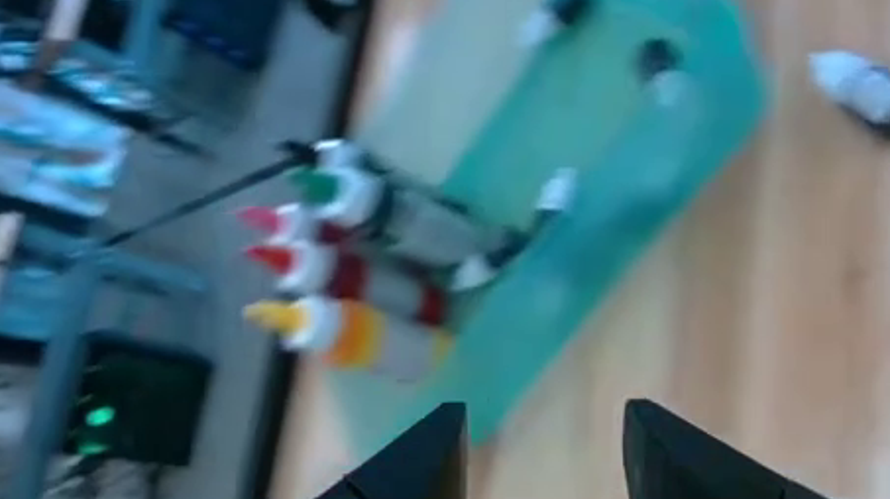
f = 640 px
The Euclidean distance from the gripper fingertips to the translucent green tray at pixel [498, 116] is 33.2 cm.
